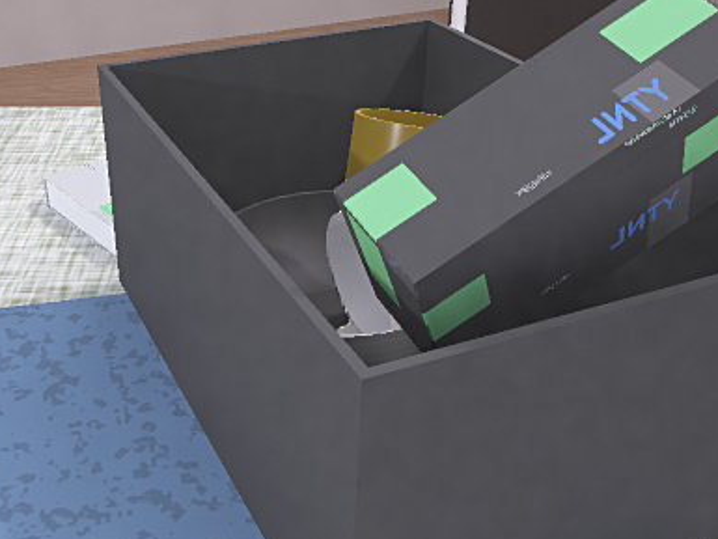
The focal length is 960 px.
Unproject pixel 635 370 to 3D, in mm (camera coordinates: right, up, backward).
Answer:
(114, -42, -416)

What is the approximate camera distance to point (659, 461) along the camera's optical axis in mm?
458

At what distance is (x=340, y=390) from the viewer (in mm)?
364

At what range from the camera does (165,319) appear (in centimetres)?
60.4

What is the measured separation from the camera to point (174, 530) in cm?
50.2

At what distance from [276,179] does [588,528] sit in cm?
37.5

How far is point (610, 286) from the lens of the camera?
614 millimetres

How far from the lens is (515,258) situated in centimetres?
40.0

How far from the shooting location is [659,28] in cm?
41.0

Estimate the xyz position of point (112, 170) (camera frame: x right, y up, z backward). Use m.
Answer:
(-0.172, 0.069, -0.654)

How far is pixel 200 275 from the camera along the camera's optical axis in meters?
0.507

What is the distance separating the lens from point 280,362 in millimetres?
419

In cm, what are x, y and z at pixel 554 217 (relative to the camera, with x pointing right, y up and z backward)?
(7.7, 2.1, -39.5)
